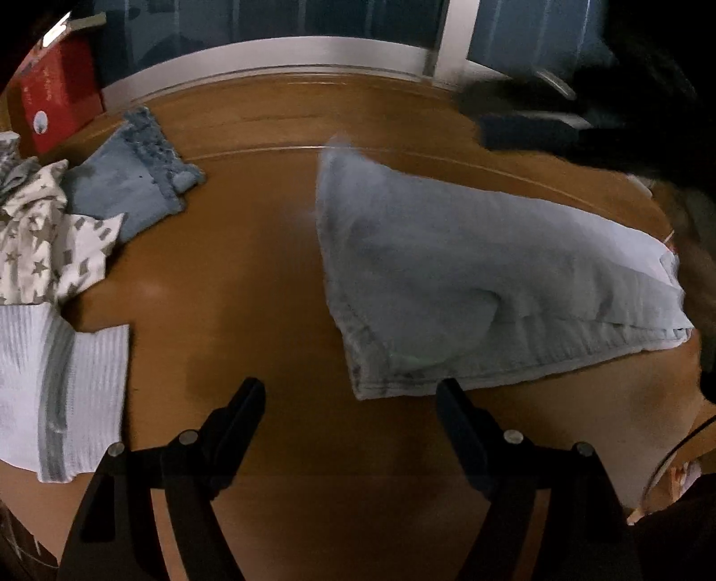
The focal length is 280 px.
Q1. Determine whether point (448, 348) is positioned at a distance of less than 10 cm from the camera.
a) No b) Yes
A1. a

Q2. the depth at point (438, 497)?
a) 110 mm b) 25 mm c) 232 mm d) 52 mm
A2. a

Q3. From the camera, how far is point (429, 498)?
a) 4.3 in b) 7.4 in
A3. a

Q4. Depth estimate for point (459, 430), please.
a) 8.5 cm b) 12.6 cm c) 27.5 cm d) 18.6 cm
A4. a

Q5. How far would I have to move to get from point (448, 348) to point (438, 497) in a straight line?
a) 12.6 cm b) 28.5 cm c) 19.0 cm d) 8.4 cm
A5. d

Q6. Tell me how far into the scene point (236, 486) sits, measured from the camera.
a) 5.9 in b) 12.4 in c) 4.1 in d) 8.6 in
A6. c

